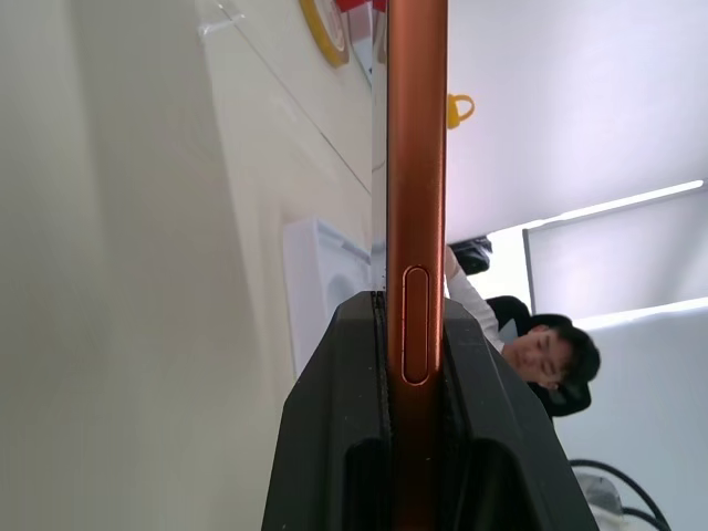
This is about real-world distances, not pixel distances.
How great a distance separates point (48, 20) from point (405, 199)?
0.392 ft

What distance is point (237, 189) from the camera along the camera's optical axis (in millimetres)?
197

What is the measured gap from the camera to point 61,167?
111 millimetres

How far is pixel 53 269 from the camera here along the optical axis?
0.102 metres

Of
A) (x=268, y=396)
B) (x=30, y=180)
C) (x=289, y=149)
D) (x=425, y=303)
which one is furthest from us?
(x=289, y=149)

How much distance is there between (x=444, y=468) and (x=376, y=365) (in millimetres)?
18

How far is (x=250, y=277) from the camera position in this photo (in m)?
0.191

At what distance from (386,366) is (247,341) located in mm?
120

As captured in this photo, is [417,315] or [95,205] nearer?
[417,315]

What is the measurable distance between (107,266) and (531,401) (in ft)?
0.360

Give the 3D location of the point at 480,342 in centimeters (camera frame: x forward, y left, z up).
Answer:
(7.3, -2.1, -1.2)

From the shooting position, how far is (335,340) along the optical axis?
0.247 feet

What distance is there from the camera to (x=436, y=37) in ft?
0.215

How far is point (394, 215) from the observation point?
0.216 feet

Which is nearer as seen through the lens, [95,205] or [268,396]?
[95,205]

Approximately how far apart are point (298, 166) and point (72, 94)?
158 millimetres

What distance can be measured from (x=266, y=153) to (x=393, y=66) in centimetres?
17.8

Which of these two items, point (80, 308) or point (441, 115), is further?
point (80, 308)

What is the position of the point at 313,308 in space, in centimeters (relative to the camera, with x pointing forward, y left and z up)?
(23.8, 2.2, -2.1)

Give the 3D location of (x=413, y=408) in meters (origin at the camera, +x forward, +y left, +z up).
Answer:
(0.066, -0.009, -0.021)

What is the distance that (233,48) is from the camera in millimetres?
226

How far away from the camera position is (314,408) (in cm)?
6.3

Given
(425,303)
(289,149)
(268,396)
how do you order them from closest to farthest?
1. (425,303)
2. (268,396)
3. (289,149)
